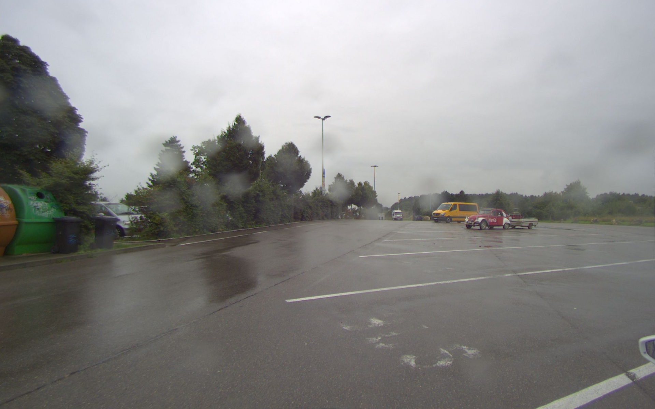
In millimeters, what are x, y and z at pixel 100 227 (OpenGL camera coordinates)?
(-6399, -539, -9382)

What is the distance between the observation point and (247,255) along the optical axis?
9.27 m

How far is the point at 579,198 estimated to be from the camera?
254 feet

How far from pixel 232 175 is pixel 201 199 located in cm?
406

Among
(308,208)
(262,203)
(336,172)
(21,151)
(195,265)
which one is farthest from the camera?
(336,172)

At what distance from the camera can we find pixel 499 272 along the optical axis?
7756 millimetres

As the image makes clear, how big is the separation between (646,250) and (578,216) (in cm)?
5503

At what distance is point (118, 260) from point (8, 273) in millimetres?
2047

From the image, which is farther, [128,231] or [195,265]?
[195,265]

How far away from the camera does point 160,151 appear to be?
58590 millimetres

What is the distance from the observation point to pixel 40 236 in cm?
873

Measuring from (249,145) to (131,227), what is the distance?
841cm

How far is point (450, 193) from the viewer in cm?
5927

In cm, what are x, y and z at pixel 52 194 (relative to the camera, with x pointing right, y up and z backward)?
(-746, 33, -902)

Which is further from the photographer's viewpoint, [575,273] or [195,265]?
[195,265]

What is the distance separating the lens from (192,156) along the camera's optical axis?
6537cm

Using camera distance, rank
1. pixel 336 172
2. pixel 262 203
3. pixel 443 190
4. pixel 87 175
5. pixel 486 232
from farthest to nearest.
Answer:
pixel 443 190 > pixel 336 172 > pixel 486 232 > pixel 262 203 > pixel 87 175

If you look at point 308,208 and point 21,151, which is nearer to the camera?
point 21,151

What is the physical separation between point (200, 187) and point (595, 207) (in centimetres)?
8035

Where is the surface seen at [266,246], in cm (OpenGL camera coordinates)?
(-208, -126, -1107)

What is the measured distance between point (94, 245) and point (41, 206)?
5.02ft

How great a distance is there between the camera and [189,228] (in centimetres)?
1524

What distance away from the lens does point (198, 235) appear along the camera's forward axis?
52.0ft
